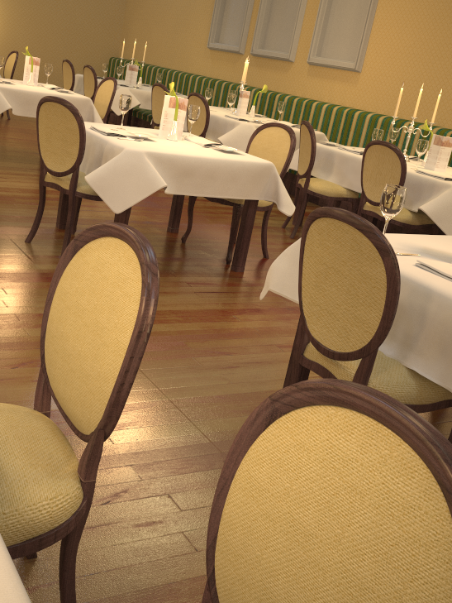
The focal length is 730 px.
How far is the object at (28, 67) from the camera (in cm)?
731.7
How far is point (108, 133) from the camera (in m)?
4.675
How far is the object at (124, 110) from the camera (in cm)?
499.3
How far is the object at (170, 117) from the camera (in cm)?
495.9
